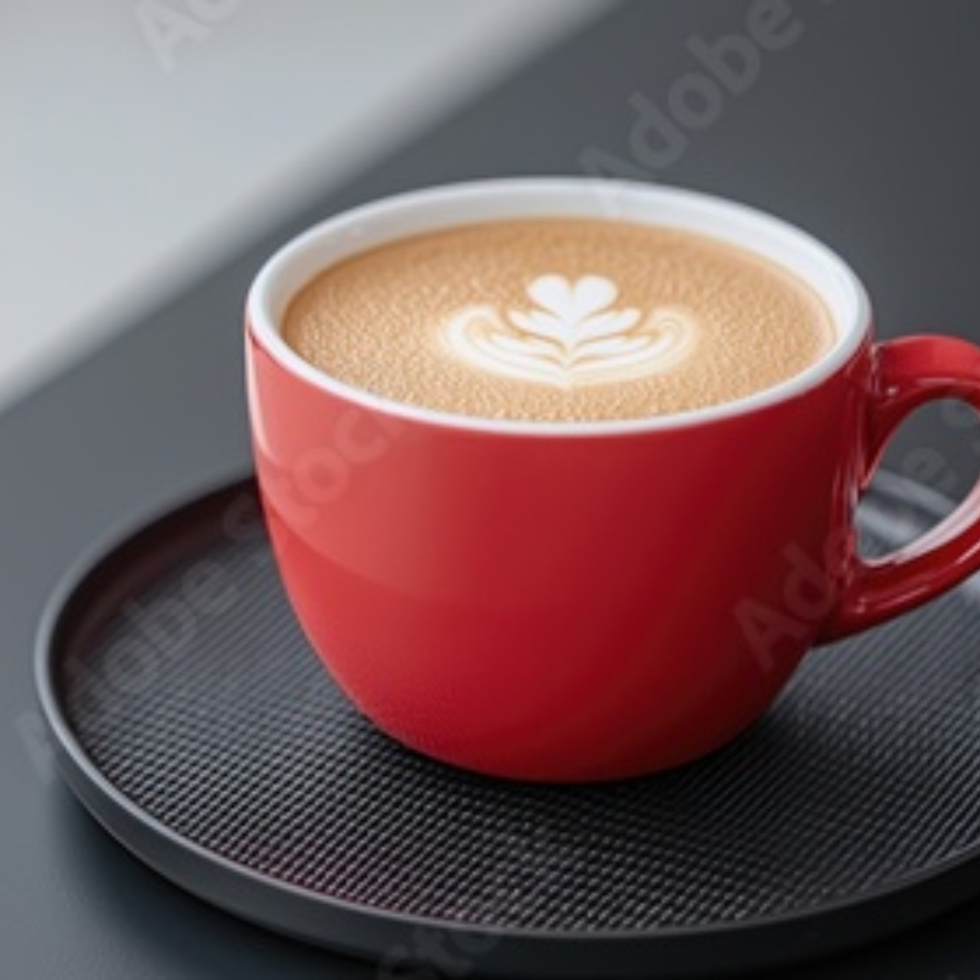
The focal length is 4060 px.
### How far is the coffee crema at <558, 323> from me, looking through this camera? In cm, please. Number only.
65.2

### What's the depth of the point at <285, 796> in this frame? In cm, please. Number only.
63.1

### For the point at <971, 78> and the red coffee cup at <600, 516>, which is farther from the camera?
point at <971, 78>

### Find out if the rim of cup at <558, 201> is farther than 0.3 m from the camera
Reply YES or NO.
YES.

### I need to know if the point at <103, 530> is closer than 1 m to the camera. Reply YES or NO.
YES.

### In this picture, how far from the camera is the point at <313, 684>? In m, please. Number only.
0.664

